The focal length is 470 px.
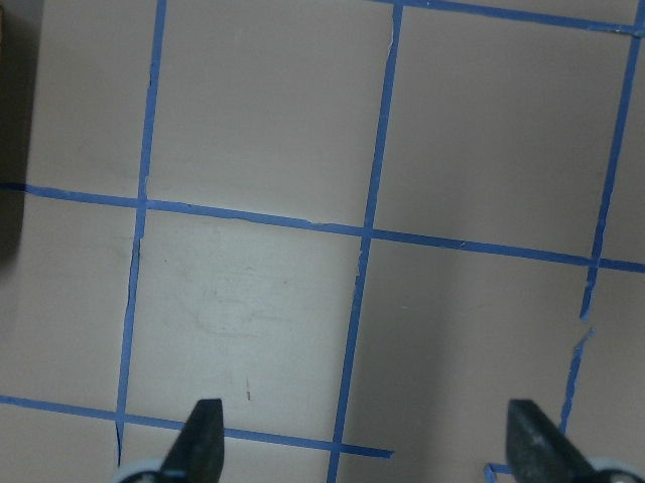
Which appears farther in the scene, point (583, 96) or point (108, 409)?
point (108, 409)

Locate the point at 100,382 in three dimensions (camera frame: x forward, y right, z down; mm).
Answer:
(508, -247, 155)

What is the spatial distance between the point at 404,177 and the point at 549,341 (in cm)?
23.4

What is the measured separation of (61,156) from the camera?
48.6 cm

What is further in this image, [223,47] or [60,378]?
[60,378]

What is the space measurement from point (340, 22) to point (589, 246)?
0.345m

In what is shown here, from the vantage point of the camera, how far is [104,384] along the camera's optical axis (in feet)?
1.666

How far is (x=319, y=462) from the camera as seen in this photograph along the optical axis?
20.16 inches

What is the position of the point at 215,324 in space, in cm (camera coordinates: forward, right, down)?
(50.0, -12.0, 9.0)

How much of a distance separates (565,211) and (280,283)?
0.307 meters

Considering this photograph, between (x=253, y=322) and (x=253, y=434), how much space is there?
0.410ft

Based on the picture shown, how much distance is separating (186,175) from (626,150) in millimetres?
454

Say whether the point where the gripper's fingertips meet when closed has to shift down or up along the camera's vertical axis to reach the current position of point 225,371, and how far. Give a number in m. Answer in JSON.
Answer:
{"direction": "down", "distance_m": 0.084}

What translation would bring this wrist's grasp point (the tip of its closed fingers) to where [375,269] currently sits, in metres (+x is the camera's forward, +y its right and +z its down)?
(0.332, 0.039, -0.028)

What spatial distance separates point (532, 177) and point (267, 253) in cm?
28.6

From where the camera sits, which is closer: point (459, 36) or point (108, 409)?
point (459, 36)

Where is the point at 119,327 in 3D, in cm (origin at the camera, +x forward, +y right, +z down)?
(50.2, -22.4, 9.4)

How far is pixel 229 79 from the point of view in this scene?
18.78 inches

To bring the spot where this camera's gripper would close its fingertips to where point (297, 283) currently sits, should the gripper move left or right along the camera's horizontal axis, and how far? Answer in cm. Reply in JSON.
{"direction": "left", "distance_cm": 4.3}

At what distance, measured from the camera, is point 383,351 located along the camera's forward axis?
50.0 centimetres

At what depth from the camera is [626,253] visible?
1.597 ft

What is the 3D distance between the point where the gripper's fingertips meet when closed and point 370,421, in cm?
37.5

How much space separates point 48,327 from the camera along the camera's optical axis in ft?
1.650

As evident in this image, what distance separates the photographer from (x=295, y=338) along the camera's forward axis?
1.641 ft

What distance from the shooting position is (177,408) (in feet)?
1.671
